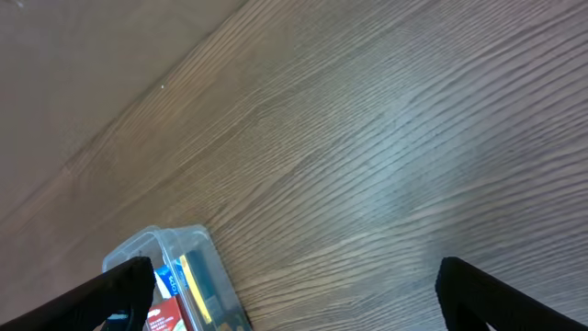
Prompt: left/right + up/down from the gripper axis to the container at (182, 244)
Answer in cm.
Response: Left: 16.4 centimetres and down: 22.0 centimetres.

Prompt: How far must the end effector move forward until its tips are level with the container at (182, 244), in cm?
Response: 28.0 centimetres.

